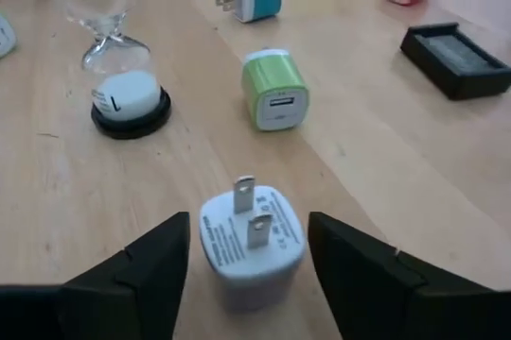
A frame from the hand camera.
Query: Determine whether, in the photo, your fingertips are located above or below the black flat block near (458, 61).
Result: In the photo, the fingertips are below the black flat block near (458, 61).
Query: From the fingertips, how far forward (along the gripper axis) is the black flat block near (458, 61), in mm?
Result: Still 101 millimeters.
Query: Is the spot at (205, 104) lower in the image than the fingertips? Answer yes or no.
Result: No.
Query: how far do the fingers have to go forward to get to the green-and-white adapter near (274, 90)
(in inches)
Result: Roughly 2 inches ahead of the tips.
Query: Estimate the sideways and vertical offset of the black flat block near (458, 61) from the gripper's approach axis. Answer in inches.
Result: It's 5 inches right and 2 inches up in the gripper's frame.
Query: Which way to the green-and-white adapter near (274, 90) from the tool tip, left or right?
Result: I'd say right.
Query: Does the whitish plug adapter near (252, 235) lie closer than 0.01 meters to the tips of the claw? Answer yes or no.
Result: no
